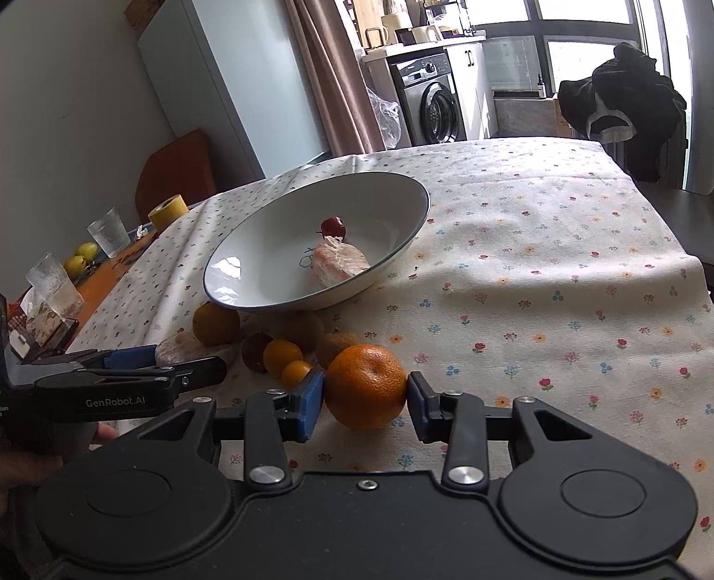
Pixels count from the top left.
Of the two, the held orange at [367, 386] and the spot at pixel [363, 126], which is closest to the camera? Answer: The held orange at [367, 386] is closer to the camera.
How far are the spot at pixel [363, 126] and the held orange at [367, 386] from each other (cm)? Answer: Roughly 131.4 cm.
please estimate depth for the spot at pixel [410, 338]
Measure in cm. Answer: It's 20.6 cm away.
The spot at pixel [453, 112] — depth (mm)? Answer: Roughly 1796 mm.
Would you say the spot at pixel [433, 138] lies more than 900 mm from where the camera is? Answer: Yes
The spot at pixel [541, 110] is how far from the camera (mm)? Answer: It's 1998 mm away.
